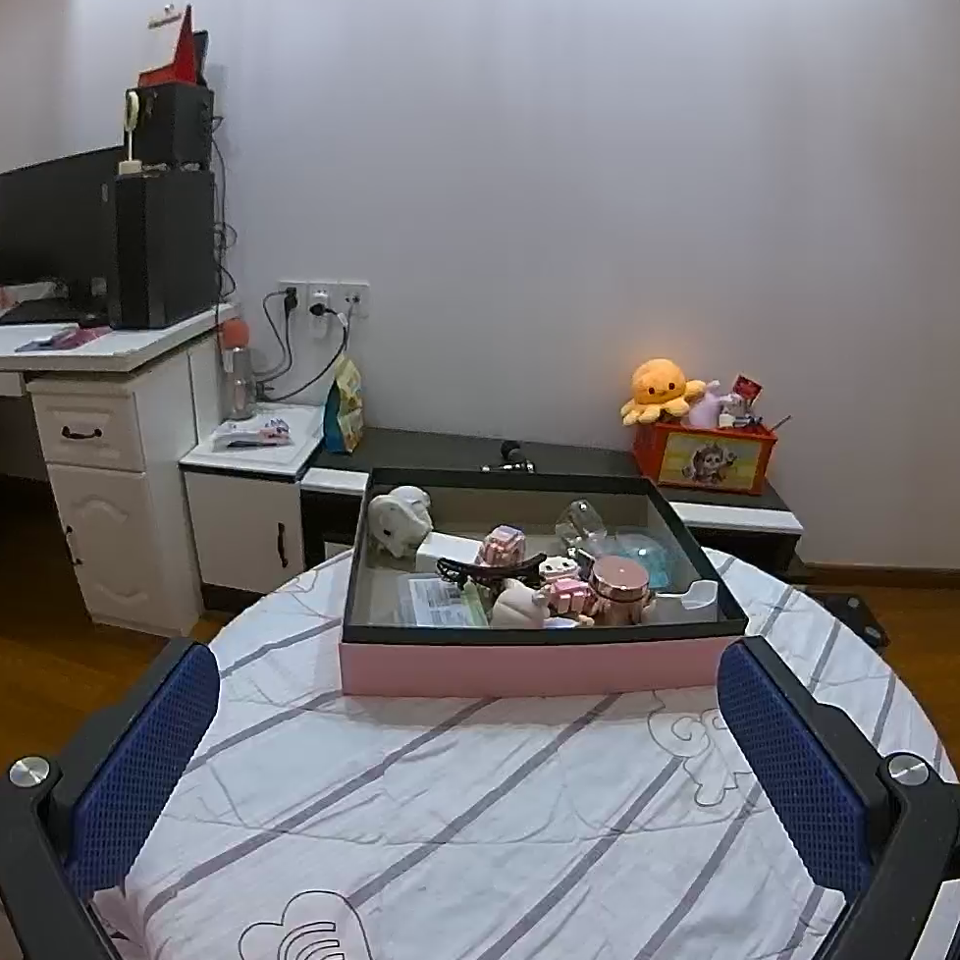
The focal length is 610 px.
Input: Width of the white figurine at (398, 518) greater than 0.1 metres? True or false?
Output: false
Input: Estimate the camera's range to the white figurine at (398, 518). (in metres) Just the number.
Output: 0.512
